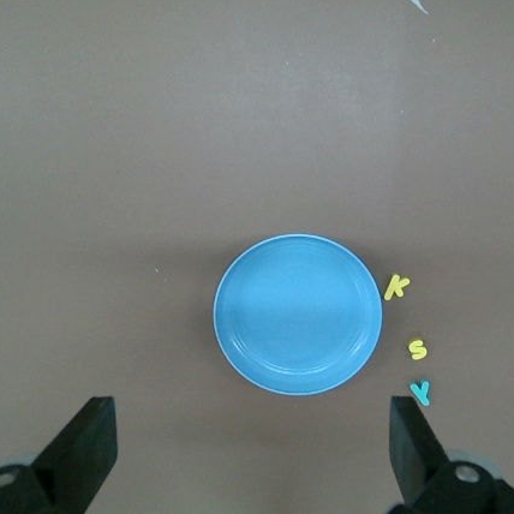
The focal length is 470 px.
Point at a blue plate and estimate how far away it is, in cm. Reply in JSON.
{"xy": [297, 309], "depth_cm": 56.9}
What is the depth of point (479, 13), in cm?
52.1
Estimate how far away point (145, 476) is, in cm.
61.0
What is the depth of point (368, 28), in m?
0.525
